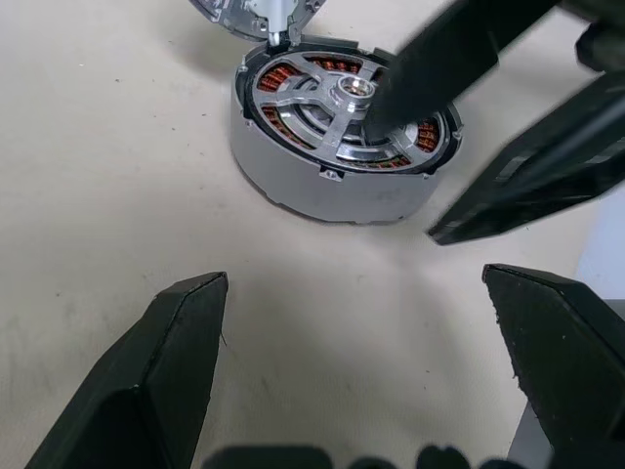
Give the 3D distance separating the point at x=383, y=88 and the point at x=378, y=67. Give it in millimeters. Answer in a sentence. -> The direct distance between the point at x=383, y=88 and the point at x=378, y=67 works out to 45 mm.
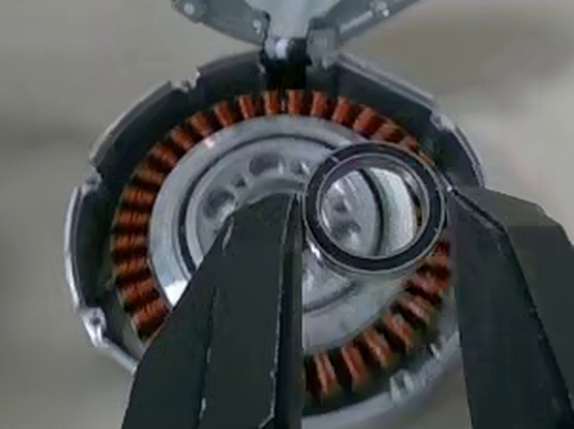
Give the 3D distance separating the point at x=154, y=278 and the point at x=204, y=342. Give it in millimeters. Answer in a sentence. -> The direct distance between the point at x=154, y=278 and the point at x=204, y=342 works out to 93 mm.
